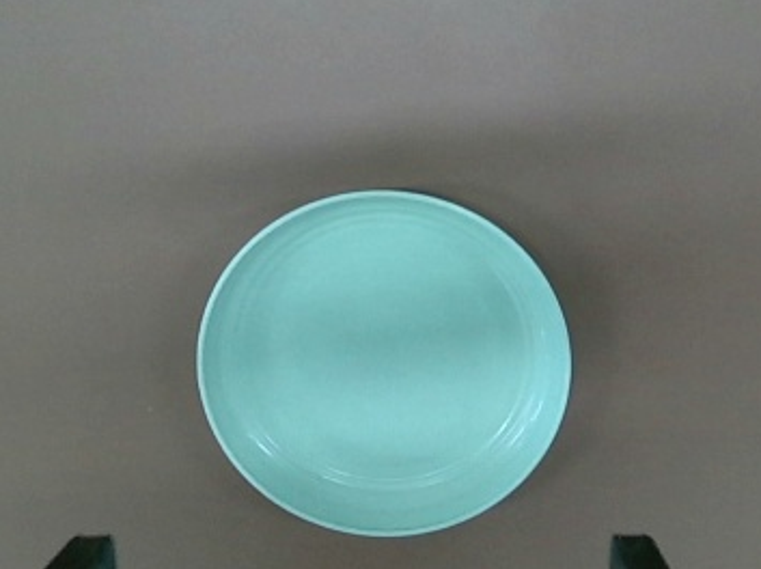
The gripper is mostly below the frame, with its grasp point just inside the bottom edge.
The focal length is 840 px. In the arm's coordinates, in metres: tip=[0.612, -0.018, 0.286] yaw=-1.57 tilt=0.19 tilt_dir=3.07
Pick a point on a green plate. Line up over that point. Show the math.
Green plate: pixel (384, 363)
Going straight down, the gripper lands at: (404, 210)
Offset right in the image ≈ -0.013 m
Offset up in the image ≈ -0.088 m
Image right, in the arm's axes = (cos(yaw), sin(yaw)) = (cos(-1.57), sin(-1.57)) = (0.001, -1.000)
Image up, in the arm's axes = (-sin(yaw), cos(yaw)) = (1.000, 0.001)
Move = offset right · image right + offset up · image up = -0.013 · (0.001, -1.000) + (-0.088) · (1.000, 0.001) = (-0.088, 0.013) m
Goal = tip + move = (0.612, -0.018) + (-0.088, 0.013) = (0.524, -0.005) m
Distance to move = √((-0.088)² + 0.013²) = 0.089 m
Lined up already (within 0.02 m)? 0.089 ≥ 0.02, so no
